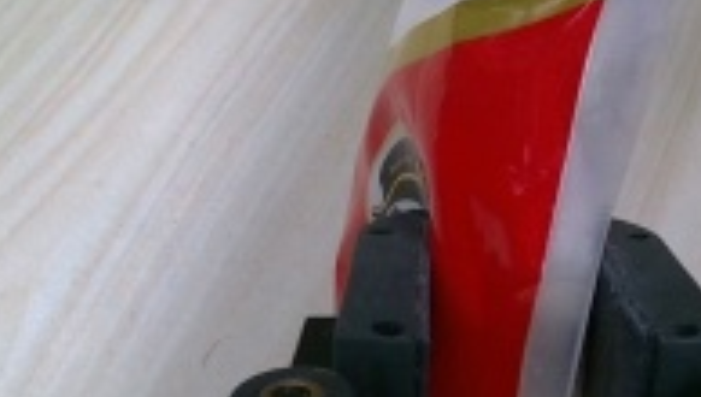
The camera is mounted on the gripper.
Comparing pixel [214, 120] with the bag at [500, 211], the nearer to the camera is the bag at [500, 211].
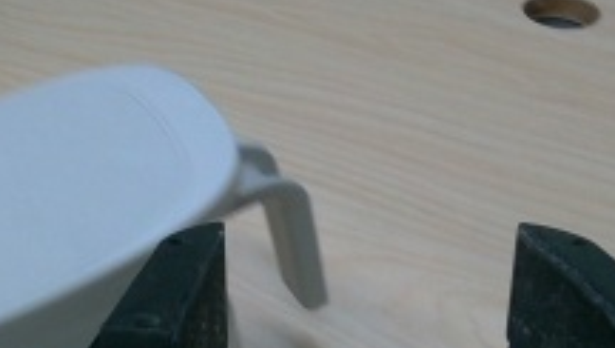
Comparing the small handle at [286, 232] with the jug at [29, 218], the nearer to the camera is the jug.
